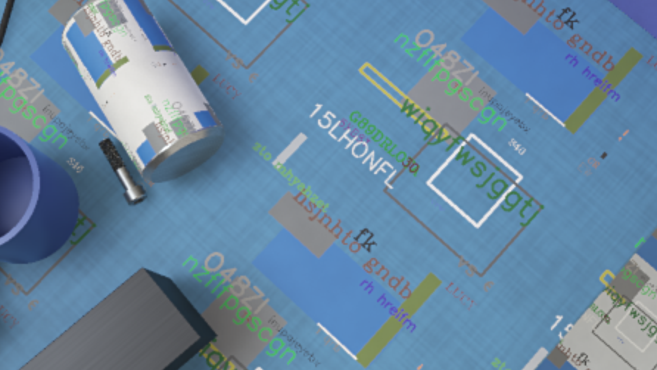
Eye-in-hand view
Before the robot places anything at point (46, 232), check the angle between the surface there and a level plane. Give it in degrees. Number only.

90

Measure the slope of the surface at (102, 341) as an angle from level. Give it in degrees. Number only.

0

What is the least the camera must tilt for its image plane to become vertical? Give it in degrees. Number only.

78

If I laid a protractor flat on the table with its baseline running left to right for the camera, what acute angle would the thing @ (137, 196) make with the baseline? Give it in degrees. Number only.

58

